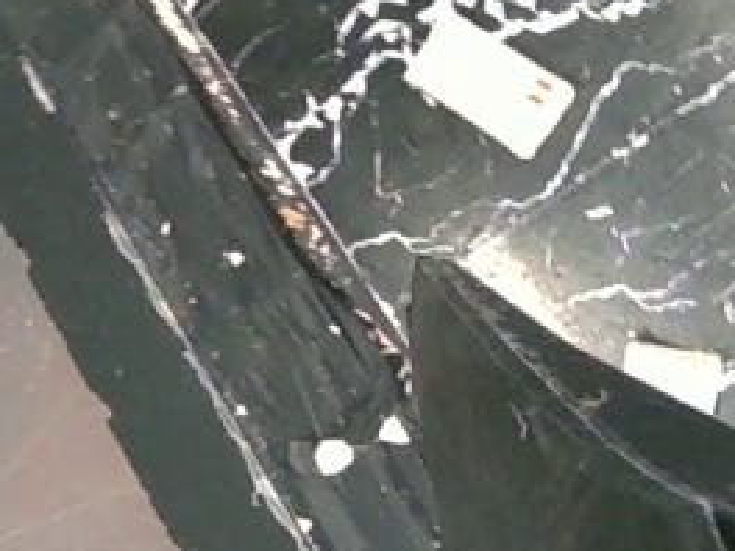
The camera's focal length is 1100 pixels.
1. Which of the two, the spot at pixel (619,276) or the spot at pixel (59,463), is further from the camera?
The spot at pixel (59,463).
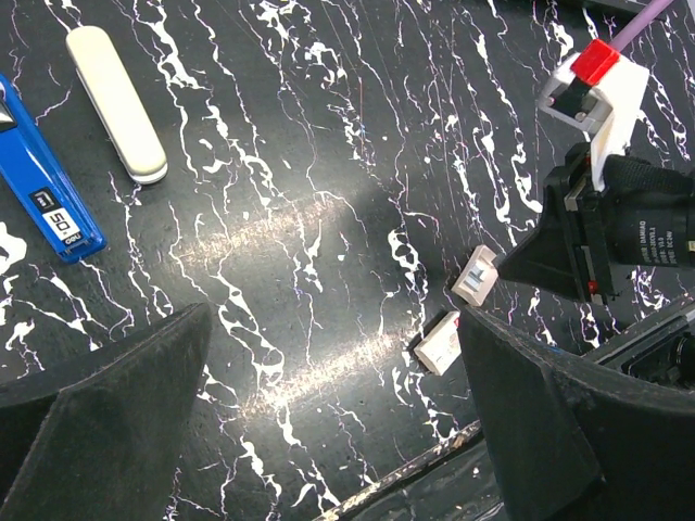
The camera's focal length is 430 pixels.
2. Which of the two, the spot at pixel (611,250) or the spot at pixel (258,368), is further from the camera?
The spot at pixel (258,368).
